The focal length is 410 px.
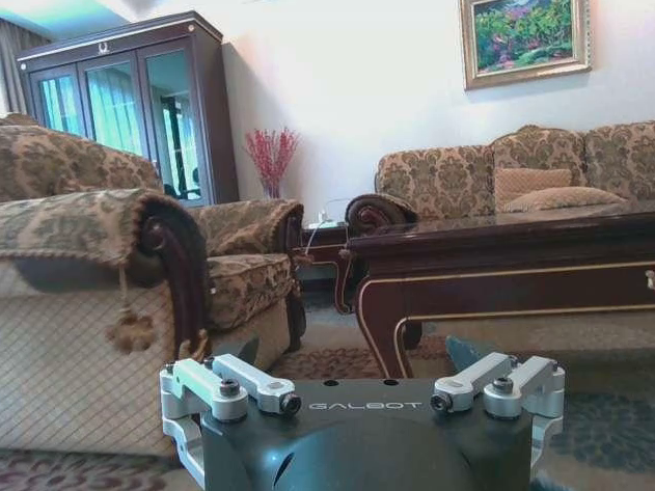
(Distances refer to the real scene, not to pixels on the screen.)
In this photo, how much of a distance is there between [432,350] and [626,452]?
781 millimetres

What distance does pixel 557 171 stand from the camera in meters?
2.464

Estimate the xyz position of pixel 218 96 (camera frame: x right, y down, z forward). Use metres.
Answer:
(-0.829, -1.139, 3.127)

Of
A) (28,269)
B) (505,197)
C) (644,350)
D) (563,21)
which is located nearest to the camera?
(28,269)

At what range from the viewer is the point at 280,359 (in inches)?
66.62

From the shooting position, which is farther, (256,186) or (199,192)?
(256,186)

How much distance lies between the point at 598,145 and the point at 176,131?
110.79 inches

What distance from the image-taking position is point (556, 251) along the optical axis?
2.821ft

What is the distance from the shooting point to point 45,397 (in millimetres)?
1005

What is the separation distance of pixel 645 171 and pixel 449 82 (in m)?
1.335

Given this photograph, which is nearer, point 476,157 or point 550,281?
point 550,281

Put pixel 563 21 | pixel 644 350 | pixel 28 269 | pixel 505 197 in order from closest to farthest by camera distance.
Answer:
pixel 28 269, pixel 644 350, pixel 505 197, pixel 563 21

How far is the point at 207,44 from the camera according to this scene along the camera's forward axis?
301.9 centimetres

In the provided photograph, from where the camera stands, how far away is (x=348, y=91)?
306.5 centimetres

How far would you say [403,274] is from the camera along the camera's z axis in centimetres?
94.0

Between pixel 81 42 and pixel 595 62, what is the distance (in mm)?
3599

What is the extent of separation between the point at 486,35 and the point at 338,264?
1.921 meters

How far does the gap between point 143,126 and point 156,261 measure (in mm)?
2475

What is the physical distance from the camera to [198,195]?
3.035 metres

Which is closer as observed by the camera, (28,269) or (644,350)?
(28,269)

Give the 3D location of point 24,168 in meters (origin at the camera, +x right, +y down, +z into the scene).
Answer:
(-0.926, -0.235, 1.251)

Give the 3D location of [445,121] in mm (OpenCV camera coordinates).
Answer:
(847, -883, 2922)

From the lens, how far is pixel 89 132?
10.165 ft
